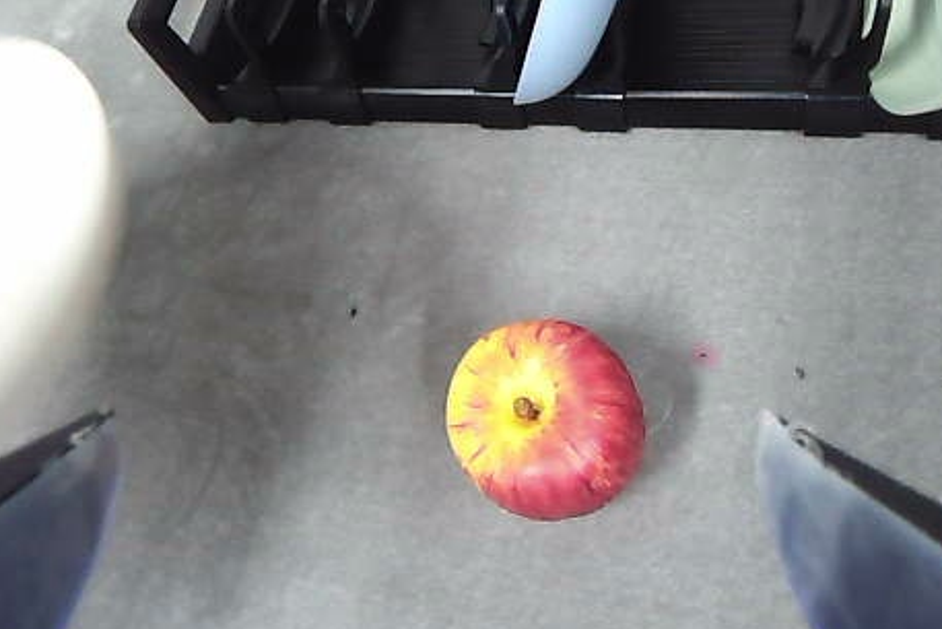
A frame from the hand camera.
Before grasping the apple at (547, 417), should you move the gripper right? Yes.
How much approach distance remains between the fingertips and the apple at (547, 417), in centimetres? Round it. 17
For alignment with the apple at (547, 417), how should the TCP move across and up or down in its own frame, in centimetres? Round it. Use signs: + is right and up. [3, -10]
